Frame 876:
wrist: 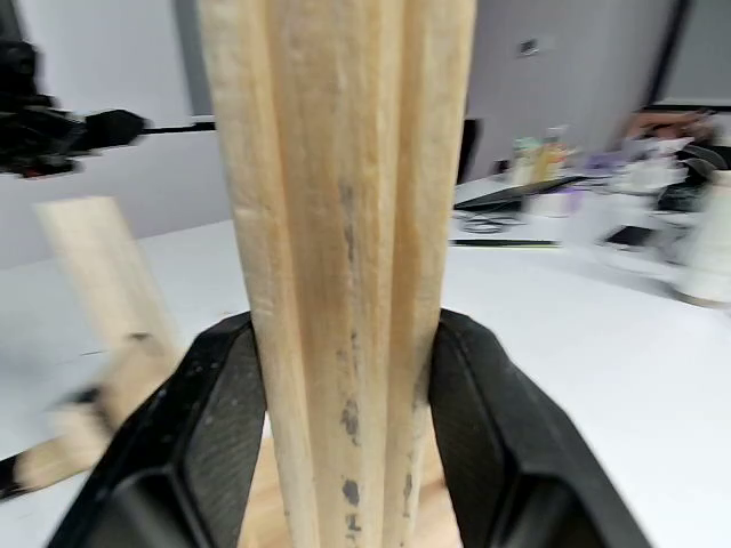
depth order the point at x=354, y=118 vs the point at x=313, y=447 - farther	the point at x=313, y=447
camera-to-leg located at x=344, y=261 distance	0.068 metres
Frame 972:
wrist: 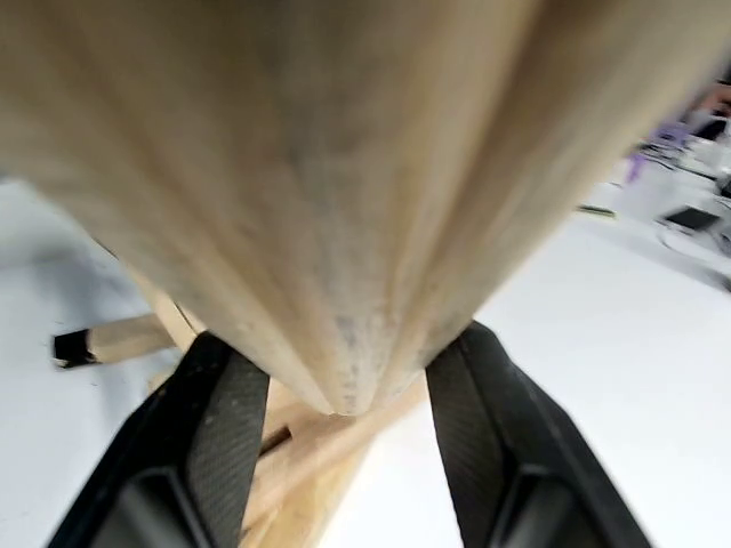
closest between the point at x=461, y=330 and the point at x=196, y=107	the point at x=196, y=107
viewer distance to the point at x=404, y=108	0.042 metres
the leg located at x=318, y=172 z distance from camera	0.046 metres
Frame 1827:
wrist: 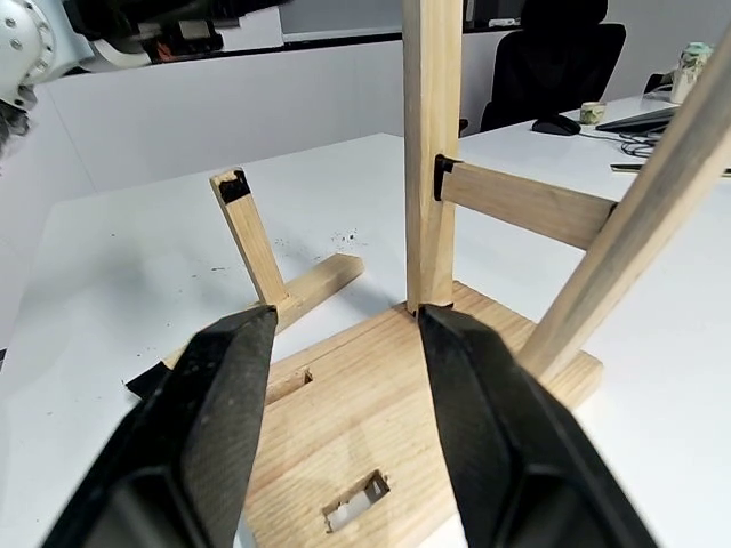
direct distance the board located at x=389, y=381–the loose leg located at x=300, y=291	0.141 metres
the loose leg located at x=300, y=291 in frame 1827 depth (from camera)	0.330 metres
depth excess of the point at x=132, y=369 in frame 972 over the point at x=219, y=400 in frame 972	0.239 metres
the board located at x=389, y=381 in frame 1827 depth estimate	0.229 metres
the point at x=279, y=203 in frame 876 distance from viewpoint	0.066 metres
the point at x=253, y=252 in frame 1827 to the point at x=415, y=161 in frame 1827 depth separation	0.051 metres
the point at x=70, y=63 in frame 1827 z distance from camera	0.223 metres
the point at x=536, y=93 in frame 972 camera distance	0.043 metres
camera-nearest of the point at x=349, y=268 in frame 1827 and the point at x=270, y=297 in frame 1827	the point at x=270, y=297 in frame 1827
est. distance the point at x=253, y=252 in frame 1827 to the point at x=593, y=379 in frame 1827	0.259 metres
